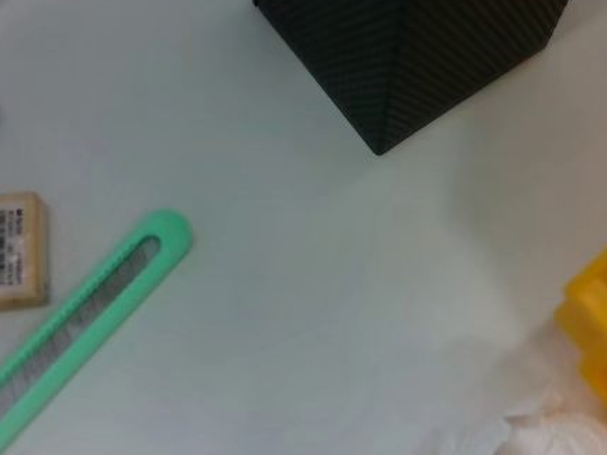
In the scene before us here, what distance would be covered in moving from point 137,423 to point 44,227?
0.207 ft

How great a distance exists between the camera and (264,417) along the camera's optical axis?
23.7cm

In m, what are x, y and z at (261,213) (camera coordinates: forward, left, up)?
(0.258, 0.013, 0.004)

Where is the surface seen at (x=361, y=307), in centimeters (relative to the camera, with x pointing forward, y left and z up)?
(24.7, -1.7, -2.3)

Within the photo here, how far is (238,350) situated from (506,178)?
9.7 centimetres

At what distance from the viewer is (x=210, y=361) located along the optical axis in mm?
242

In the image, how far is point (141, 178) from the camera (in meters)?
0.262

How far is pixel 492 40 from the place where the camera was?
0.238 metres

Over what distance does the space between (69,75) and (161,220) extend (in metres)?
0.062

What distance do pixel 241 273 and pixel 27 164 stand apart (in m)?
0.074

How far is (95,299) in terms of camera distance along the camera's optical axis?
24.3 centimetres

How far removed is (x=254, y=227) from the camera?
25.6cm

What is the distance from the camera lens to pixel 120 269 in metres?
0.246

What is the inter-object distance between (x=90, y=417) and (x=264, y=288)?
0.192ft

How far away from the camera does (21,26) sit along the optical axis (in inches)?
11.09

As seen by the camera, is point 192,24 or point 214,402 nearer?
point 214,402

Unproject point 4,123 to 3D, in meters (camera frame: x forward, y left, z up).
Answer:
(0.269, 0.092, 0.032)

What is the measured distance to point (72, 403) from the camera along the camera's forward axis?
23.9 cm

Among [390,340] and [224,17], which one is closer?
[390,340]

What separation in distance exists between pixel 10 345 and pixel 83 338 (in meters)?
0.022
